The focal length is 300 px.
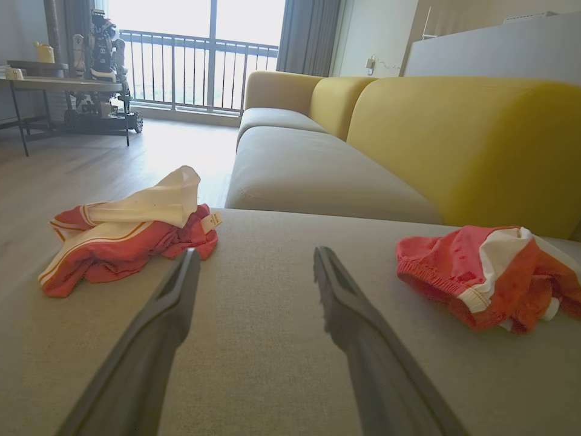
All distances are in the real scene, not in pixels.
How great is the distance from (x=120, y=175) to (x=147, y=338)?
192.1 centimetres

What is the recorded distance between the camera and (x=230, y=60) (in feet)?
12.38

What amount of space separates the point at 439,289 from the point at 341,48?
11.583 ft

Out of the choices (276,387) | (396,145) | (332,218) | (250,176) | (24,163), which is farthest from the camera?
(24,163)

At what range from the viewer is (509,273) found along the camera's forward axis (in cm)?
29.9

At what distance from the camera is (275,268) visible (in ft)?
1.23

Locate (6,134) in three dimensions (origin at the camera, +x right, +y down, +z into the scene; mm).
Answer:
(-2390, -722, 2201)

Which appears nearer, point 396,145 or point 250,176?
point 250,176

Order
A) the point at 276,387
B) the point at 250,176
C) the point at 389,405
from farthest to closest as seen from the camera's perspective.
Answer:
the point at 250,176 > the point at 276,387 > the point at 389,405

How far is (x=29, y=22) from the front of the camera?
2.52 m

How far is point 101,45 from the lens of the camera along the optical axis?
2374mm

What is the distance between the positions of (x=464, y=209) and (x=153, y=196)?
785 millimetres

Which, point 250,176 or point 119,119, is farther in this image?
point 119,119

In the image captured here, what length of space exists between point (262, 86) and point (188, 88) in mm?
1476

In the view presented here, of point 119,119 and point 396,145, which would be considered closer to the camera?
point 396,145

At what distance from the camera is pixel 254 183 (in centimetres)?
79.4

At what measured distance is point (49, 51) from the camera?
7.714ft

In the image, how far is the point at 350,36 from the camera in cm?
299.6

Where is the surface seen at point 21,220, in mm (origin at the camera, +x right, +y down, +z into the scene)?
(-1117, 8, 1087)

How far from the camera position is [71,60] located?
270.6cm

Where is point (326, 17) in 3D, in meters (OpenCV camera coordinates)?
(0.407, -2.293, 3.504)

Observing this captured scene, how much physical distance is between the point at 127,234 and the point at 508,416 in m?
0.42

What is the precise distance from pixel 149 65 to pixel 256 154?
3.53 m
